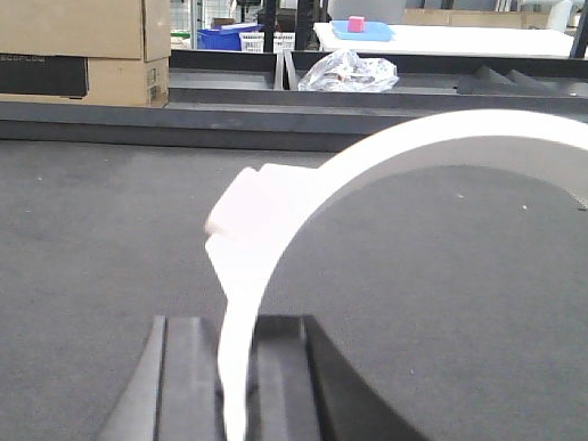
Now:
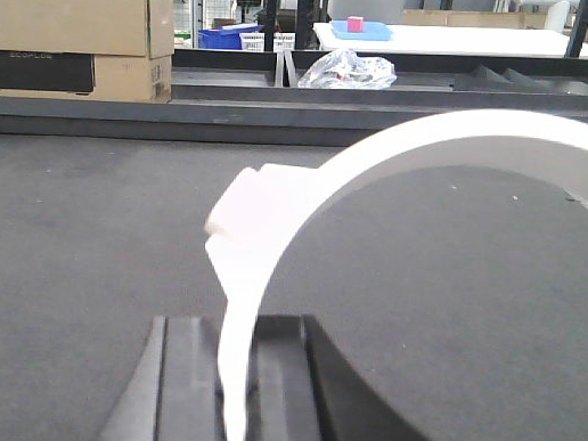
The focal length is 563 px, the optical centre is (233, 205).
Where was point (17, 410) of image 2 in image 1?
out of view
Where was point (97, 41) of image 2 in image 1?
[90, 43]
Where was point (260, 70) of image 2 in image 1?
[259, 71]
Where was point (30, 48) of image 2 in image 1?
[21, 51]
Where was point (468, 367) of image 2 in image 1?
[481, 394]
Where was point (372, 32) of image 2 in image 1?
[373, 32]
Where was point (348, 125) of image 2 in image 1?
[350, 130]
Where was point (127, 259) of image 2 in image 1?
[119, 274]
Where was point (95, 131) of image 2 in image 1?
[89, 136]
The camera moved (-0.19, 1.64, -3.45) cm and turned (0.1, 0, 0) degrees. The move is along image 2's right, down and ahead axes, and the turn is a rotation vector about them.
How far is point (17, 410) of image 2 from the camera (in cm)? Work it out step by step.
Match in image 1: out of view, so can't triangulate
Depth by eye: about 47.5 cm
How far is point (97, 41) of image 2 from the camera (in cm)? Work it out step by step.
Match in image 1: (90, 43)
Lens distortion: small
Without the rotation = (90, 43) rotated by (-0.1, 0, 0) degrees = (90, 44)
Disparity in x = 90 - 97 = -7 px, too small to triangulate
Depth by eye: about 107.5 cm
